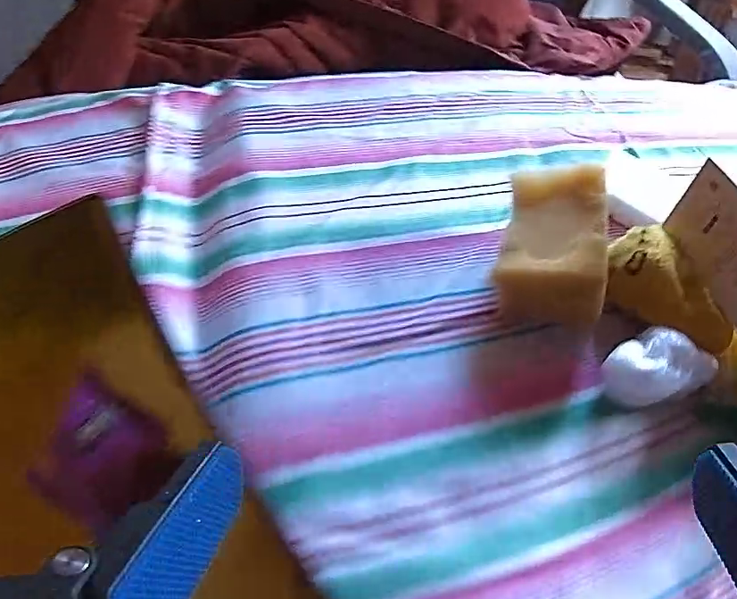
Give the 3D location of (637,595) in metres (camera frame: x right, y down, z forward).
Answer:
(0.108, 0.128, 0.188)

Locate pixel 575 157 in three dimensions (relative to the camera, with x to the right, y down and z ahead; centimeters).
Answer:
(14.7, -10.3, 36.6)

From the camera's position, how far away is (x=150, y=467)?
192 mm

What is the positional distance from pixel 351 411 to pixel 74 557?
0.170m

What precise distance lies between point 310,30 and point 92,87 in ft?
0.686

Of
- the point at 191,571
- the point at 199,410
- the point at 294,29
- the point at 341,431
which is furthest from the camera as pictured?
the point at 294,29

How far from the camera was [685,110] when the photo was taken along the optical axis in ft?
1.421

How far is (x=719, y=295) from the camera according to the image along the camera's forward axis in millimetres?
227

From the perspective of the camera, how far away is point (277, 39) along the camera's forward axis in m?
0.448

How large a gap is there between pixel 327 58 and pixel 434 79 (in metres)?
0.117

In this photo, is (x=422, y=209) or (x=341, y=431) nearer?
(x=341, y=431)

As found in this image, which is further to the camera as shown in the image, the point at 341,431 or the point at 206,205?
the point at 206,205

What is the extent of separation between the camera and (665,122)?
41.1 cm

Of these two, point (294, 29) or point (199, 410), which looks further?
point (294, 29)

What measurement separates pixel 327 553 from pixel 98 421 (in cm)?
10.3

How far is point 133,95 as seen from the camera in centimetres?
37.0

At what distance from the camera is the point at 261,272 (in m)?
0.281

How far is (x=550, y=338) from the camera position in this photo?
27.0cm

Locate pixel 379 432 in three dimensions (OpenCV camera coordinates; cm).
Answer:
(0.4, 5.7, 23.3)

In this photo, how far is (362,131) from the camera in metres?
0.360

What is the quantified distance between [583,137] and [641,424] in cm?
23.7

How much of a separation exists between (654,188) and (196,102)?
0.333 metres

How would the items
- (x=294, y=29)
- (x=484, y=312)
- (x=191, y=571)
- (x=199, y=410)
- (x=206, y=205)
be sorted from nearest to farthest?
(x=191, y=571)
(x=199, y=410)
(x=484, y=312)
(x=206, y=205)
(x=294, y=29)
